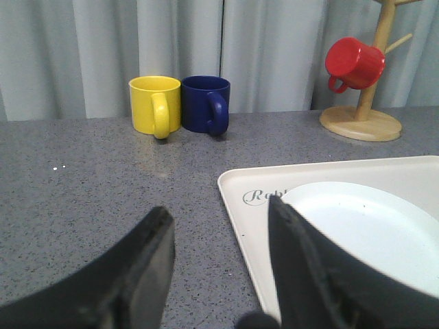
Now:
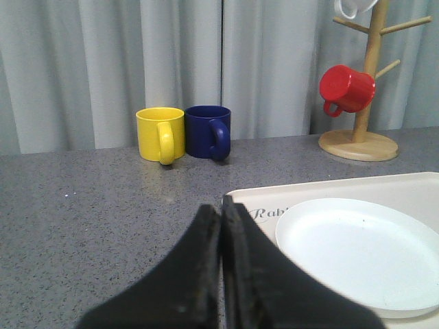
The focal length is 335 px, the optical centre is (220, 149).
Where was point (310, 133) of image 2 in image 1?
[311, 108]
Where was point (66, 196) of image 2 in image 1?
[55, 169]
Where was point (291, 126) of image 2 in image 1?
[292, 100]
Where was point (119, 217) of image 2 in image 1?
[110, 194]
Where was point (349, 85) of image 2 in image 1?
[358, 60]
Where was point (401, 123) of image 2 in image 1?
[406, 101]
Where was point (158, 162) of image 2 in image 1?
[152, 136]
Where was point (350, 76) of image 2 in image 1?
[360, 50]
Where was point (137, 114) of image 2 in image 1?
[130, 83]
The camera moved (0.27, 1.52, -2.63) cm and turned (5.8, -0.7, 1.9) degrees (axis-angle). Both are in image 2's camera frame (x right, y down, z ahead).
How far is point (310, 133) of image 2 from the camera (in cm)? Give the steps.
Match in image 1: (311, 108)
Lens distortion: small
Without the rotation = (311, 108) rotated by (-5.8, 0.7, -1.9) degrees = (314, 139)
Disparity in y = 139 - 133 = 6 px, too small to triangulate
Depth: about 76.0 cm
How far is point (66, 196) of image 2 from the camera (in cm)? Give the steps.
Match in image 1: (55, 169)
Lens distortion: small
Without the rotation = (55, 169) rotated by (-5.8, 0.7, -1.9) degrees = (59, 209)
Disparity in y = 209 - 196 = 13 px
Pixels from centre = 209 - 149 = 60 px
Depth = (focal length * move down - pixels from centre * move ahead) / disparity = (335 * 1.52 - 60 * (-2.63)) / 13 = (509.2 - (-157.8)) / 13 = 667 / 13 = 51.3 cm
